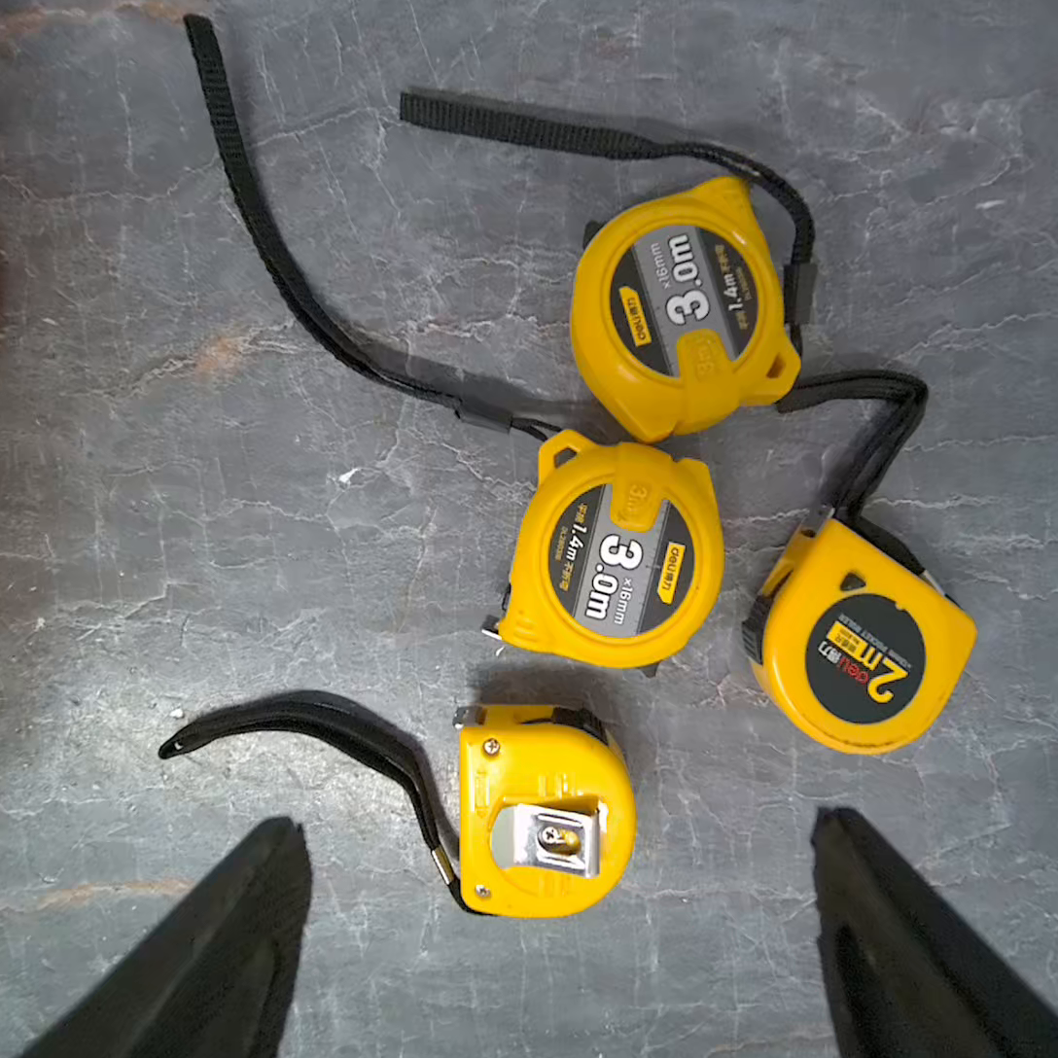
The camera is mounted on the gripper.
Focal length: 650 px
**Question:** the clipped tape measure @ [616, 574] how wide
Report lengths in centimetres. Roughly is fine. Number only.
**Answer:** 6

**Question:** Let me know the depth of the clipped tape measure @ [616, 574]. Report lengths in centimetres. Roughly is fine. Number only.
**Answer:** 18

